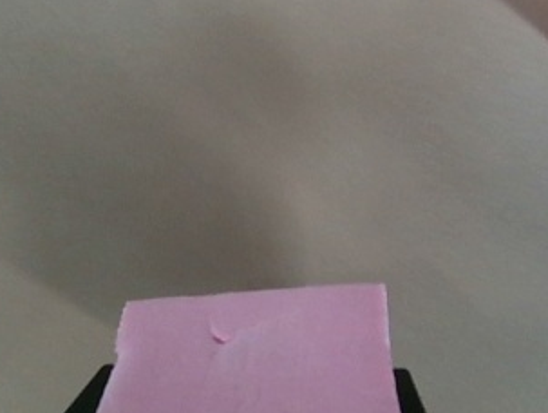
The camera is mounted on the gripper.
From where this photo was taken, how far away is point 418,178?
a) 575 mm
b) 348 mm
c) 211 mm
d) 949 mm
c
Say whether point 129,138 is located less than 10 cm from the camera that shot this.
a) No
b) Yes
a
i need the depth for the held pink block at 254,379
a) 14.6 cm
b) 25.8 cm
a
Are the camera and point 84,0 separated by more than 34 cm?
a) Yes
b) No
b
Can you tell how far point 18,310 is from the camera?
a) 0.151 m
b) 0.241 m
b
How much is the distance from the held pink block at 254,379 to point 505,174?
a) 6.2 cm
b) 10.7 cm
b
